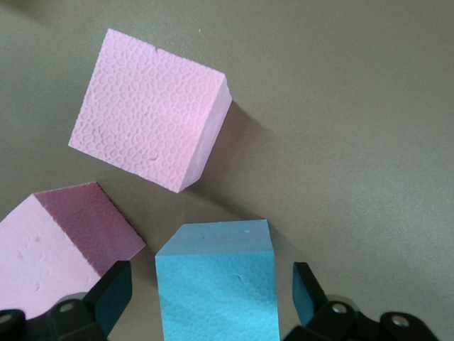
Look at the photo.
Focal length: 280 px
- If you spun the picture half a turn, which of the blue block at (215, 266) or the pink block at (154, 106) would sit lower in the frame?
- the pink block
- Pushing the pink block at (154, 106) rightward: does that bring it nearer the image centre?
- yes
